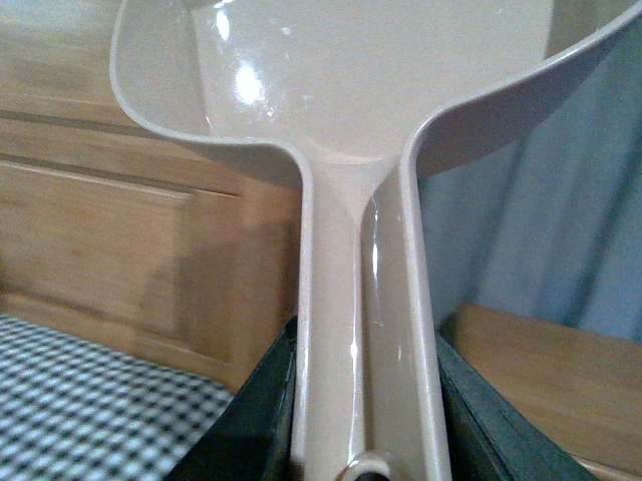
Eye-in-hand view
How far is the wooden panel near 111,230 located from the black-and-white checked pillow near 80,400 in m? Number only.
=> 0.208
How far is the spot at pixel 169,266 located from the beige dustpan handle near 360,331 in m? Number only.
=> 0.453
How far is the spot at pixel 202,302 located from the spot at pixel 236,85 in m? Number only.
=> 0.339
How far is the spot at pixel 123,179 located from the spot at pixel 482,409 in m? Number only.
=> 0.518
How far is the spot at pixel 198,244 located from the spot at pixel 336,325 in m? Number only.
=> 0.418
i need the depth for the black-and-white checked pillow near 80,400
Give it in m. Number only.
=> 0.420
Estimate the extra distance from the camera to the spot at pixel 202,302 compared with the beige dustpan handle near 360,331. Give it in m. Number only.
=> 0.402
